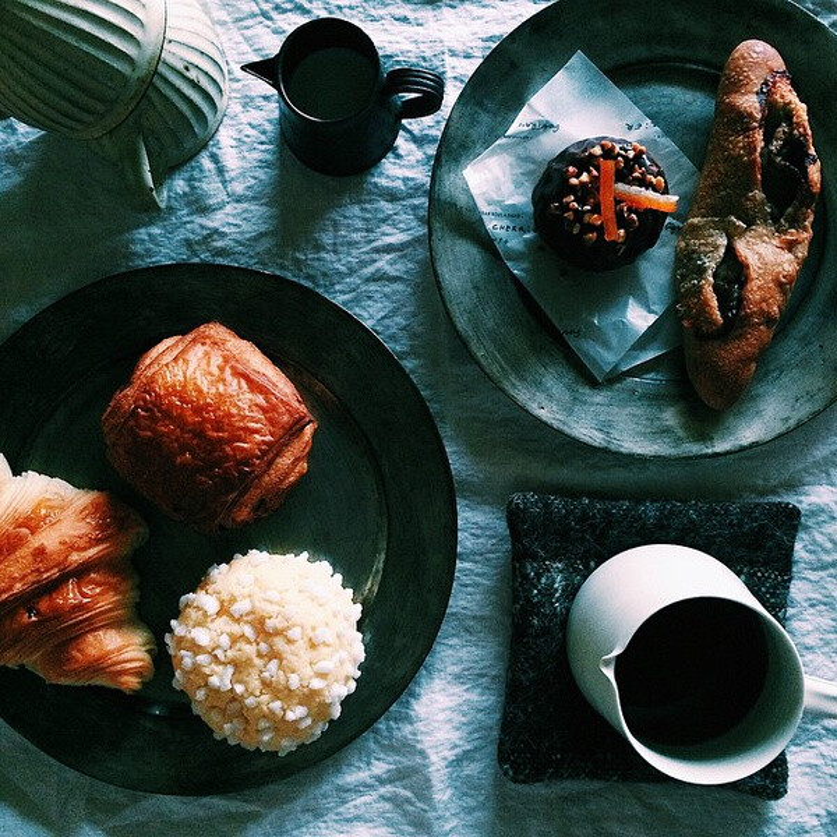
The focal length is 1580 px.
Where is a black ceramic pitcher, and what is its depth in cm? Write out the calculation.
Pixel: (342, 96)
Edges: (246, 64), (428, 115)
Apparent size = √((428 − 246)² + (115 − 64)²) = 189 px
Physical size ≈ 9.2 cm
Distance = focal length × physical size ÷ apparent size = 1580 × 9.2 ÷ 189 = 76.9 cm
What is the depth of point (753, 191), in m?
0.772
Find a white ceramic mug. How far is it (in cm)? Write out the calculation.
Pixel: (706, 656)
Edges: (589, 578), (784, 745)
Apparent size = √((784 − 589)² + (745 − 578)²) = 257 px
Physical size ≈ 12.2 cm
Distance = focal length × physical size ÷ apparent size = 1580 × 12.2 ÷ 257 = 75.0 cm
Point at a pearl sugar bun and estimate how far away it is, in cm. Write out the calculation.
Pixel: (268, 649)
Edges: (244, 747), (289, 555)
Apparent size = √((289 − 244)² + (747 − 555)²) = 197 px
Physical size ≈ 9.1 cm
Distance = focal length × physical size ÷ apparent size = 1580 × 9.1 ÷ 197 = 73.0 cm
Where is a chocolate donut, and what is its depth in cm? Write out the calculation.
Pixel: (583, 204)
Edges: (565, 260), (635, 142)
Apparent size = √((635 − 565)² + (260 − 142)²) = 137 px
Physical size ≈ 6.6 cm
Distance = focal length × physical size ÷ apparent size = 1580 × 6.6 ÷ 137 = 76.1 cm
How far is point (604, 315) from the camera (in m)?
0.785
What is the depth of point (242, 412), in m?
0.729
